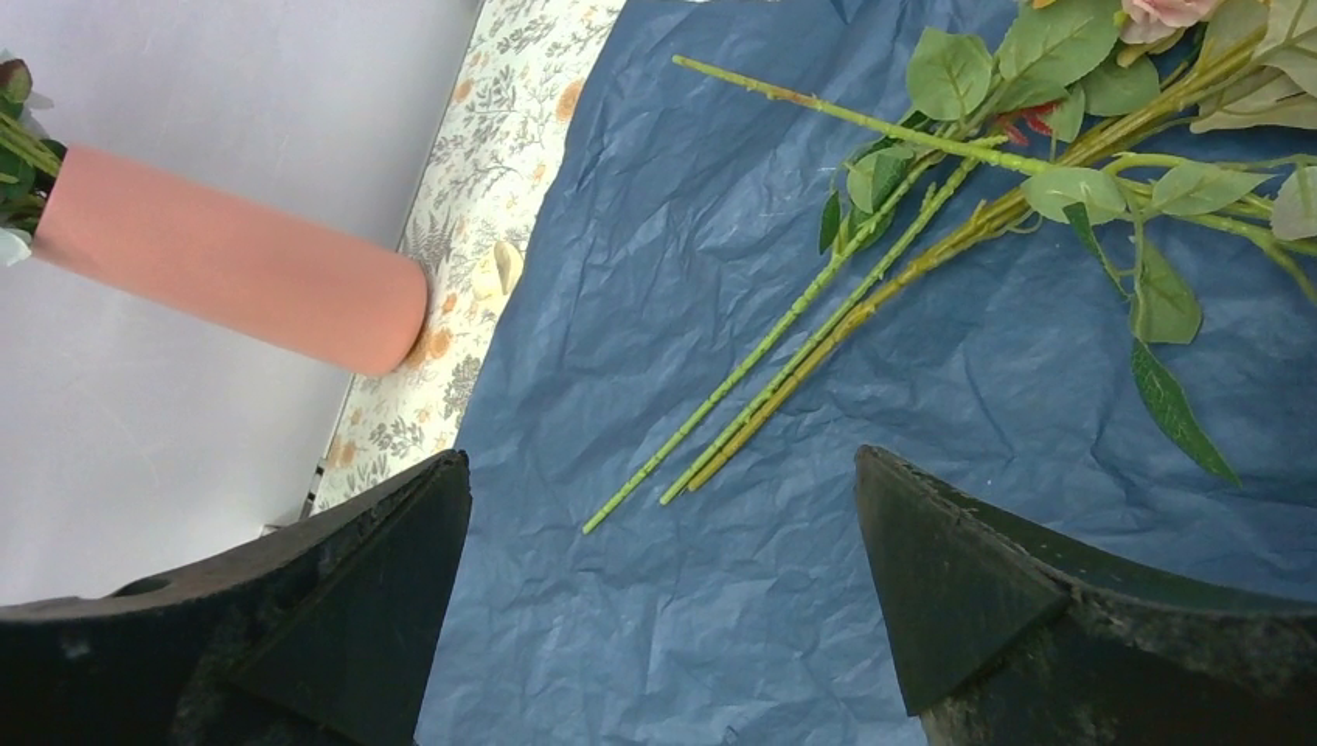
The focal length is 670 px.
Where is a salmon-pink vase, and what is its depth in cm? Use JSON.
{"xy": [235, 257], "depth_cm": 52.5}
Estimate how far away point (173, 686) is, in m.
0.061
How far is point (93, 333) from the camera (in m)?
0.632
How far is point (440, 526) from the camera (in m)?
0.130
